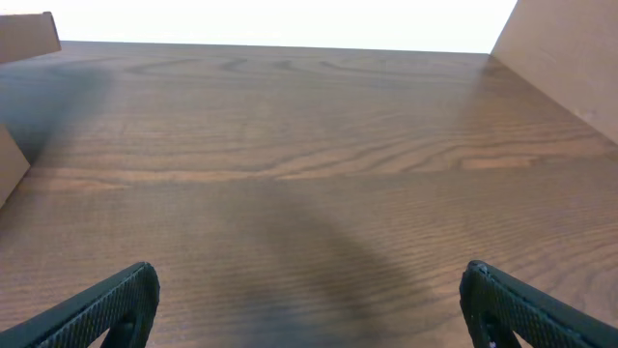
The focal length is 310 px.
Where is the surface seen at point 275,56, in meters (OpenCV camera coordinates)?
(-0.053, -0.201, 0.541)

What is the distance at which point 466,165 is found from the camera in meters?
0.38

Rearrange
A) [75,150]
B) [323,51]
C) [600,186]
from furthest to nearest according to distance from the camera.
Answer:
1. [323,51]
2. [600,186]
3. [75,150]

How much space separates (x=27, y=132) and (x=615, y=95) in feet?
2.52

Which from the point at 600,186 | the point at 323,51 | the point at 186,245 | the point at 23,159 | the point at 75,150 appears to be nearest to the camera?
the point at 186,245

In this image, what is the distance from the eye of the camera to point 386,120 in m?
0.43

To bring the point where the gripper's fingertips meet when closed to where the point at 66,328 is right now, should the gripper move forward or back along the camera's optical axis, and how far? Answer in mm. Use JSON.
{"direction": "back", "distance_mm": 34}

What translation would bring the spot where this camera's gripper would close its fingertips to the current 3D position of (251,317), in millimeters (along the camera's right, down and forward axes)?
(-39, 69, 128)

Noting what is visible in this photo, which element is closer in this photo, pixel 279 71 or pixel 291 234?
pixel 291 234

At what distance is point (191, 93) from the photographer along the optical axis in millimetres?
428

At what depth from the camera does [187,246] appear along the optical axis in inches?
10.19

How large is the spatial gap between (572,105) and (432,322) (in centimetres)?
49.4

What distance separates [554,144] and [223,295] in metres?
0.47

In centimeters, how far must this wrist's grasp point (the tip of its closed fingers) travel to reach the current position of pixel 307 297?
15.5

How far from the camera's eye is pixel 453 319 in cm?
23.7

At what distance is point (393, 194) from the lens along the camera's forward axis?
0.33m

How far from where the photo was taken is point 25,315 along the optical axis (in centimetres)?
20.8

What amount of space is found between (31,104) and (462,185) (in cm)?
51.4

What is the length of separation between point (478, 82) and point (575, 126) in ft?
0.52

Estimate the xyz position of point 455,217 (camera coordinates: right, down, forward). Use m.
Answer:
(0.150, 0.046, 0.313)

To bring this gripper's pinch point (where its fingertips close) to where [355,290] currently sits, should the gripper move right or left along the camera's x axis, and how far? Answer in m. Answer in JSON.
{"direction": "right", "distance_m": 0.039}

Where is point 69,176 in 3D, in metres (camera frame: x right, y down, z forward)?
(-0.229, 0.004, 0.299)

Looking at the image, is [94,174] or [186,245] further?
[94,174]

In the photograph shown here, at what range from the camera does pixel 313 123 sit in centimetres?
40.6

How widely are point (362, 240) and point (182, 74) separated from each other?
1.180ft

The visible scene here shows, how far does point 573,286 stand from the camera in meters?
0.27
